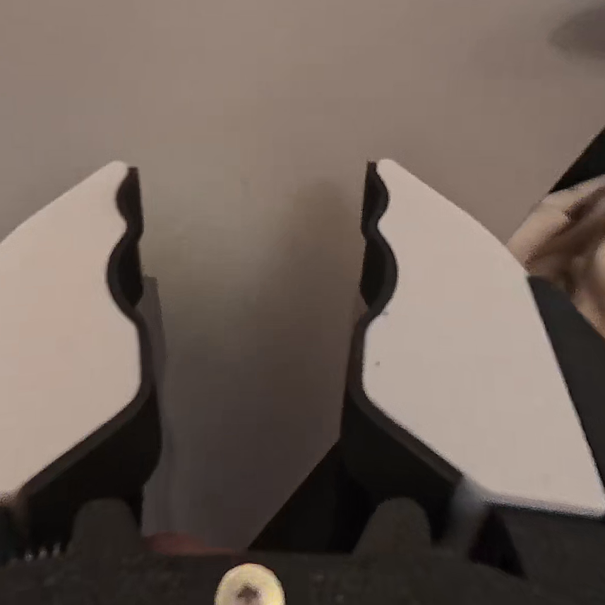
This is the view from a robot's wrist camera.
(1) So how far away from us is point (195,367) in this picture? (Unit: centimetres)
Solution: 16.0
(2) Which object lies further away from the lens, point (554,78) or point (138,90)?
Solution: point (554,78)
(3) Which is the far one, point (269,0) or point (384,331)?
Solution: point (269,0)
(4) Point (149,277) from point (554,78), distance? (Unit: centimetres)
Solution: 16.4
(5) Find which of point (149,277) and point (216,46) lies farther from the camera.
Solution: point (216,46)
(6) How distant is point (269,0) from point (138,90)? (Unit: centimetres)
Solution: 6.4
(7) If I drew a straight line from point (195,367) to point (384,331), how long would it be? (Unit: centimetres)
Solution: 8.8
